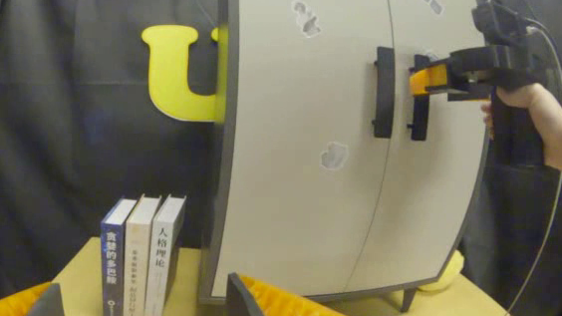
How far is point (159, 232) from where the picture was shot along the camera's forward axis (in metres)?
0.563

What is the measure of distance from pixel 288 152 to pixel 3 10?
3.680 ft

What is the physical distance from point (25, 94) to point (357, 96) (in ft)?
3.236

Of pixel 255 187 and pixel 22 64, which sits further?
pixel 22 64

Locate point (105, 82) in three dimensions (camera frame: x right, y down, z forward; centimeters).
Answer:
(-55.7, -28.2, 88.6)

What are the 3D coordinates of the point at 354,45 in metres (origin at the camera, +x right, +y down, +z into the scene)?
(0.138, -0.201, 0.504)

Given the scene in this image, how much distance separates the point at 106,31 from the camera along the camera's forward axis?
0.861 meters

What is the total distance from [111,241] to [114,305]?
0.188m

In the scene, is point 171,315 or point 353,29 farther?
point 171,315

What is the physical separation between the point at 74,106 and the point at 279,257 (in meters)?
0.843

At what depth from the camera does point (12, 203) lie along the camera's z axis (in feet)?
2.647

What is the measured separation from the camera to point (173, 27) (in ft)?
3.022

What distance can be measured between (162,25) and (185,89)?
26.3 centimetres

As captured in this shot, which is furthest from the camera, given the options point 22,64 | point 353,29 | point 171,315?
point 22,64

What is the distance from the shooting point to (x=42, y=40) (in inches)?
30.29

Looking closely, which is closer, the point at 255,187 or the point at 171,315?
the point at 255,187

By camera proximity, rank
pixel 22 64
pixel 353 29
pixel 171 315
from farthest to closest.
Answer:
pixel 22 64, pixel 171 315, pixel 353 29

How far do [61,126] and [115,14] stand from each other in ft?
1.582

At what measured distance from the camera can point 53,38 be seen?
0.797 m

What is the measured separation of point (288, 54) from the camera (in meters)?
0.480

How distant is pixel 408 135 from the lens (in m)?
0.563

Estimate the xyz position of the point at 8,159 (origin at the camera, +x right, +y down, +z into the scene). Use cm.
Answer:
(-89.8, 2.9, 78.3)

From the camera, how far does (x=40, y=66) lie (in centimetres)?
77.7
